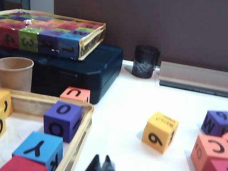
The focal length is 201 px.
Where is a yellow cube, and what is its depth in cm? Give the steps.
Location: (159, 131)
Edges: (151, 147), (167, 116)
Size in the image = √((167 - 151)² + (147 - 116)²) = 35 px
Actual size ≈ 6.7 cm
Distance = focal length · actual size / size in the image = 201 · 6.7 / 35 = 38.5 cm
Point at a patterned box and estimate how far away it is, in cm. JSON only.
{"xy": [42, 29], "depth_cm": 53.1}
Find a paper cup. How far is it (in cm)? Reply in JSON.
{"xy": [13, 73], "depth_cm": 40.8}
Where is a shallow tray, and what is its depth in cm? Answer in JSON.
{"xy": [75, 145], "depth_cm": 30.6}
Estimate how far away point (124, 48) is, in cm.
75.5
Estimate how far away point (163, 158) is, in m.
0.37
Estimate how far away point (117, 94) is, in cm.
56.5
